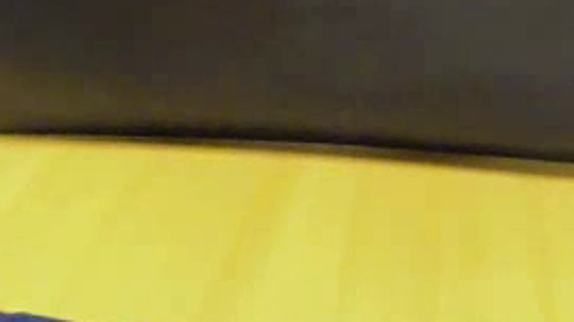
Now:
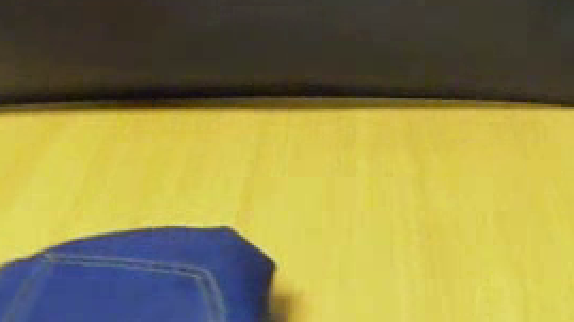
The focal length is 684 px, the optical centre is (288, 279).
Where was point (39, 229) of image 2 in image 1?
[310, 307]
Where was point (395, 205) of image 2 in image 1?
out of view
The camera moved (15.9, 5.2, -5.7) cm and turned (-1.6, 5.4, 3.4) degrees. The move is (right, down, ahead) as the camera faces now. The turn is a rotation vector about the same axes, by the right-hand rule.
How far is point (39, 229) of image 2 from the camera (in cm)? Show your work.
Same point in image 1: (310, 307)
Lens distortion: too large to triangulate
Depth by eye ≈ 49.2 cm
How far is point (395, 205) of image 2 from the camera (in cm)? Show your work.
Same point in image 1: out of view, so can't triangulate
Depth by eye ≈ 49.6 cm
